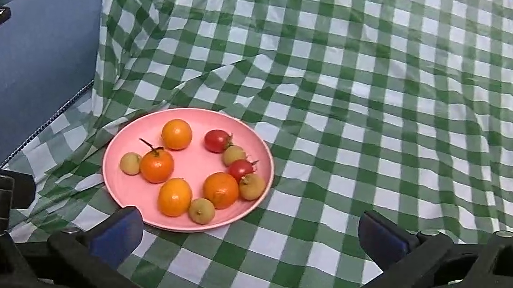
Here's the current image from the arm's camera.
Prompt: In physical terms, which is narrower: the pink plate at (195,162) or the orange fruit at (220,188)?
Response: orange fruit

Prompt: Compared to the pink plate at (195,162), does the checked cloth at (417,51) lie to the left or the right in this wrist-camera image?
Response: right

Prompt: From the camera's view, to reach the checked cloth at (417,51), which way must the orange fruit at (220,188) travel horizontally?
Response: right

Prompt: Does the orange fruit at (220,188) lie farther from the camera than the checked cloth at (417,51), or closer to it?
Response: closer

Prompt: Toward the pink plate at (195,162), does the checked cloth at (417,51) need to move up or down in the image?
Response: down

